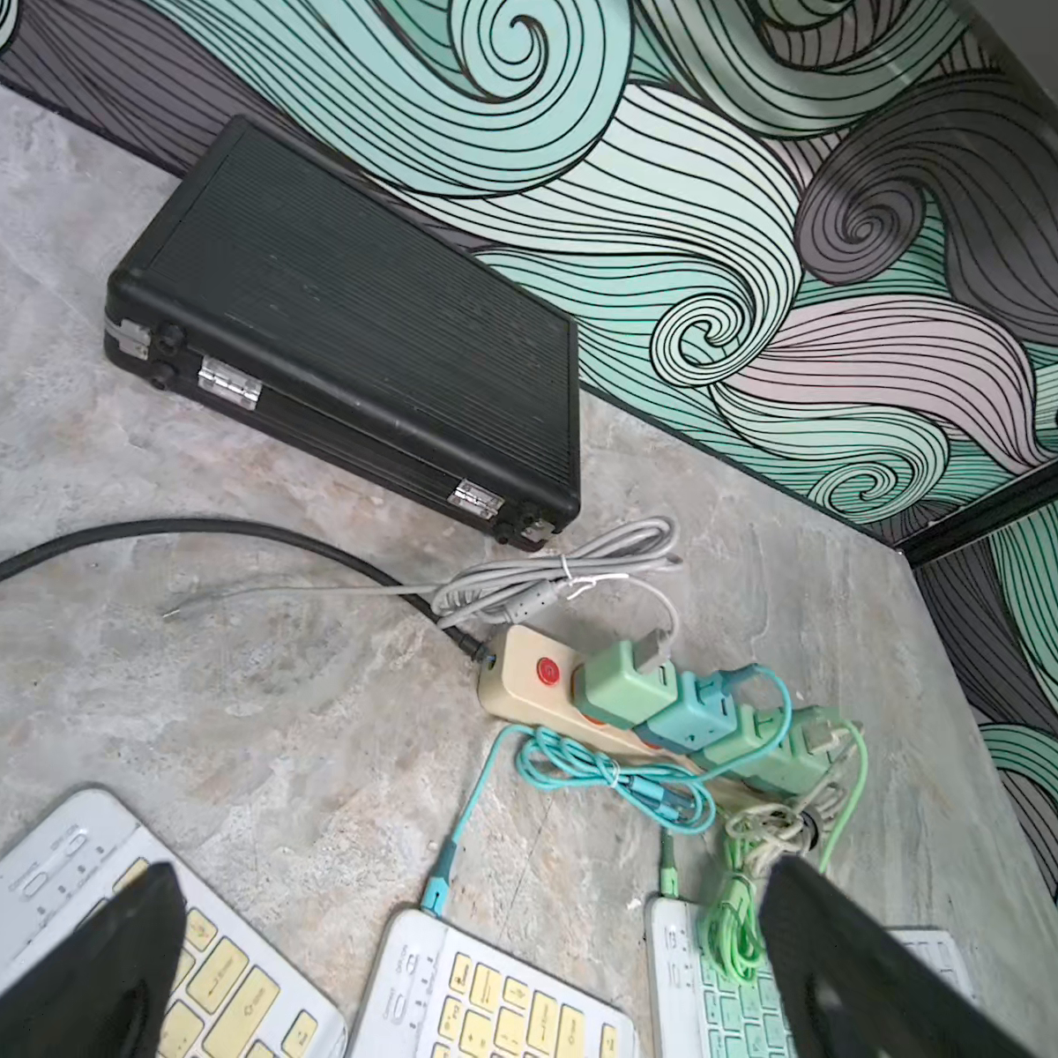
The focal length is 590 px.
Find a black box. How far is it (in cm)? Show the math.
Location: (288, 306)
Endpoints: (149, 225), (578, 451)
Size in pixels = √((578 − 149)² + (451 − 225)²) = 485 px
Actual size ≈ 29.4 cm
Distance from the camera = focal length × actual size ÷ size in pixels = 590 × 29.4 ÷ 485 = 35.8 cm
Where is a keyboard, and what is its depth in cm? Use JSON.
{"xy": [459, 1001], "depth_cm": 27.9}
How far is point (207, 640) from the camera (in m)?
0.30
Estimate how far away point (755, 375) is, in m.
0.64
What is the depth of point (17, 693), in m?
0.25
